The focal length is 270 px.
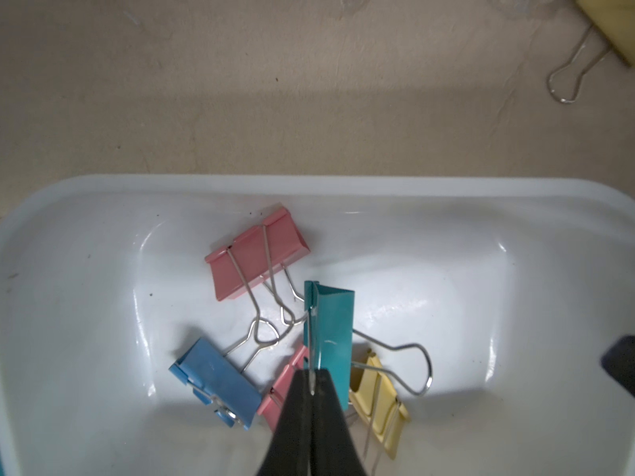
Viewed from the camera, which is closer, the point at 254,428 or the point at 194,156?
the point at 194,156

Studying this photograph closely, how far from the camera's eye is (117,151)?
0.130m

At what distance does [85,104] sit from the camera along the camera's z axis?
12.5 centimetres

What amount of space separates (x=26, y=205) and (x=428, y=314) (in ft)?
0.584

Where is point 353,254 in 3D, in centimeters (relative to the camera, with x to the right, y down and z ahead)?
(2.0, 0.8, 14.8)

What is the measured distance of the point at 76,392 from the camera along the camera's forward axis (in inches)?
4.60

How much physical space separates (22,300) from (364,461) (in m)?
0.179

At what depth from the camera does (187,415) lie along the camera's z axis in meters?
0.159

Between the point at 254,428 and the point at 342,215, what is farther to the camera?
the point at 254,428

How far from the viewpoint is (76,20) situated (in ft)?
0.386

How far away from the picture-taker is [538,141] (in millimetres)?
141

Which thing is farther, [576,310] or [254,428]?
[254,428]

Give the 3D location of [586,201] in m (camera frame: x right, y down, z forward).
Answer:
(0.088, -0.011, 0.088)

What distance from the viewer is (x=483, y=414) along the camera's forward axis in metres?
0.168

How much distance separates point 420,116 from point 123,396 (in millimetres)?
207

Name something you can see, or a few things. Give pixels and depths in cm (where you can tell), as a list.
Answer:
- storage box (316, 183)
- teal clip (331, 330): 11.4 cm

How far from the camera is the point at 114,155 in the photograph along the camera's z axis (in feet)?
0.426
